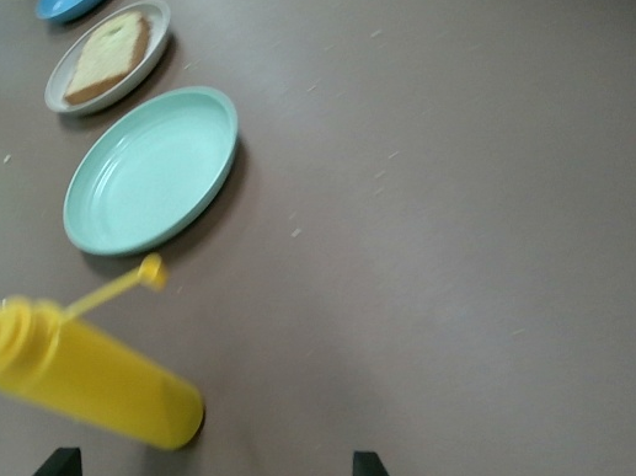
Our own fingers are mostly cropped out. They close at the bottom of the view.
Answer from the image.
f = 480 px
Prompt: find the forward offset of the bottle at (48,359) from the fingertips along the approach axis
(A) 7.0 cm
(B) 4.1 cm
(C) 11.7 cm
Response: (A)

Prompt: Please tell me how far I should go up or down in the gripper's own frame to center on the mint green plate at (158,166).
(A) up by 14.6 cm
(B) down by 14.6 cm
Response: (A)

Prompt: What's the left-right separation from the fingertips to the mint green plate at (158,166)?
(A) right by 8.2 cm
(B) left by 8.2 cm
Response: (B)

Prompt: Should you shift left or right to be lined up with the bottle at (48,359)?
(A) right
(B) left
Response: (B)

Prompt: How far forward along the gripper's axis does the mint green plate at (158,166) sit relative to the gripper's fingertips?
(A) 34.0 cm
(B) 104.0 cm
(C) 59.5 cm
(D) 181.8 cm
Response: (A)

